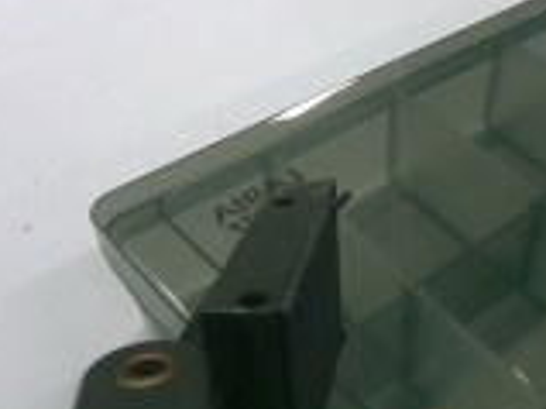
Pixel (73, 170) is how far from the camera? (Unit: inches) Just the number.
14.7
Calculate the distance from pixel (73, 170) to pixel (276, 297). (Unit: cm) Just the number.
31.1
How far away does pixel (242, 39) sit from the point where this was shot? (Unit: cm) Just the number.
40.9
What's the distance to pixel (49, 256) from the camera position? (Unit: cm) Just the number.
33.2
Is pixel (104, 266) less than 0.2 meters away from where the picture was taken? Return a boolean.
false
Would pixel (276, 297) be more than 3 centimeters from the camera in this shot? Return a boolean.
true
